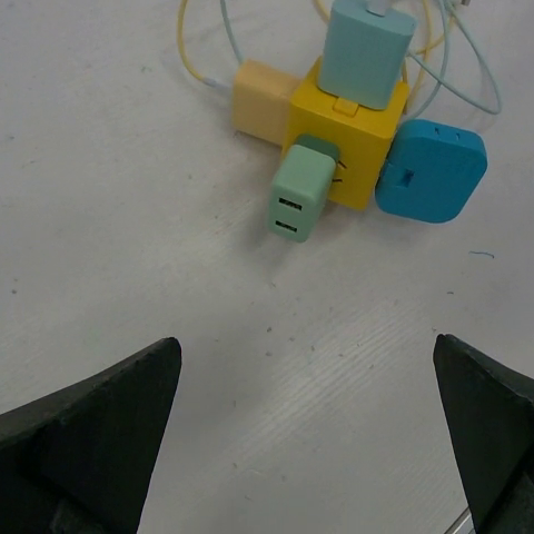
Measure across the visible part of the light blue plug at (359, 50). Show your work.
True size: about 4.1 cm
Opposite edges: (325, 39), (402, 65)
Size in the image = sqrt((402 - 325)^2 + (65 - 39)^2) = 81 px
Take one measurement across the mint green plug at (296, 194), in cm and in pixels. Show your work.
True size: about 4.9 cm
Opposite edges: (281, 234), (315, 150)
Size in the image = sqrt((315 - 281)^2 + (234 - 150)^2) = 91 px
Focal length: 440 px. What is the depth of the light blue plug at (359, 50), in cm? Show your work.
Distance = focal length * true size / size in the image = 440 * 4.1 / 81 = 22.3 cm
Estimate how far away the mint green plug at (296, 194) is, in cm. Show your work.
Distance = focal length * true size / size in the image = 440 * 4.9 / 91 = 23.7 cm
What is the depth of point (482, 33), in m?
0.384
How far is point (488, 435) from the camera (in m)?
0.101
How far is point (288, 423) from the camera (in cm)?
27.6
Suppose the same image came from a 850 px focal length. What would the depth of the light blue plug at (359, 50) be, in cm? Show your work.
Distance = focal length * true size / size in the image = 850 * 4.1 / 81 = 43.0 cm
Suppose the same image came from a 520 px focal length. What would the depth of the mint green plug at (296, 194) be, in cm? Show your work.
Distance = focal length * true size / size in the image = 520 * 4.9 / 91 = 28.0 cm
